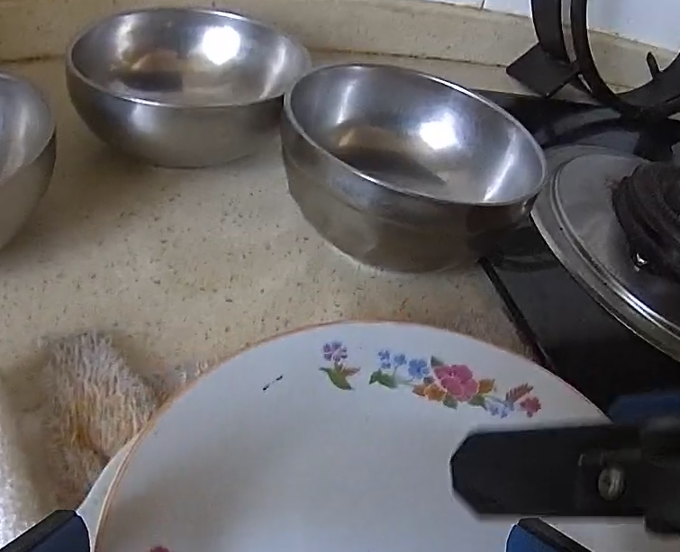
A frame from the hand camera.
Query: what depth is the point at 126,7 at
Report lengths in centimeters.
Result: Roughly 39.0 centimeters
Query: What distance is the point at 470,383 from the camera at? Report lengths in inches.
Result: Roughly 8.1 inches
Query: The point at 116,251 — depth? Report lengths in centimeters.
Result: Roughly 27.2 centimeters
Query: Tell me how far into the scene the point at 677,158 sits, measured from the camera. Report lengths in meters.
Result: Roughly 0.469 meters
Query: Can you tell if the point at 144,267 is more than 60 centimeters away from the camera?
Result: No
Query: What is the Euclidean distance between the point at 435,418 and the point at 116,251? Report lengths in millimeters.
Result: Roughly 153 millimeters
